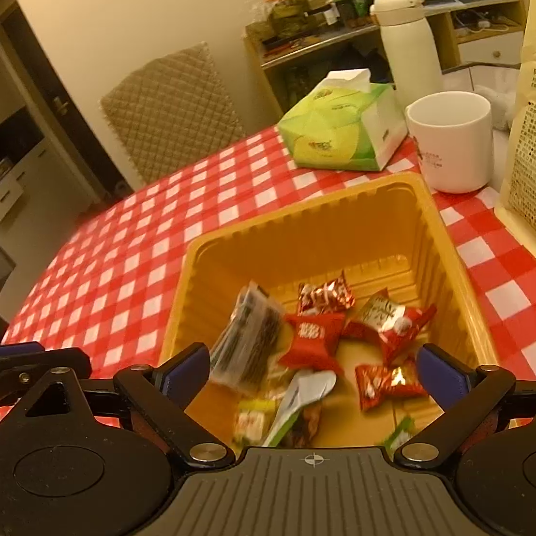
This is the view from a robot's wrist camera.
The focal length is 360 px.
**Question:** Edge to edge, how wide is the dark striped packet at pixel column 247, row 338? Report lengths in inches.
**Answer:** 1.7in

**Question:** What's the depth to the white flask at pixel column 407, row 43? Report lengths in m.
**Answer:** 0.387m

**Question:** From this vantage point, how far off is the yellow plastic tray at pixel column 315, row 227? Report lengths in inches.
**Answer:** 12.1in

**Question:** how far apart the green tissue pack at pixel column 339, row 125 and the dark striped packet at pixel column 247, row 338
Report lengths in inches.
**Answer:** 10.2in

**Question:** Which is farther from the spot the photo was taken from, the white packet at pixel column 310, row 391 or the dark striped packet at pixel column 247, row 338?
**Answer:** the dark striped packet

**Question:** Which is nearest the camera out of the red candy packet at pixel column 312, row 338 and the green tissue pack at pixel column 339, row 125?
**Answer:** the red candy packet

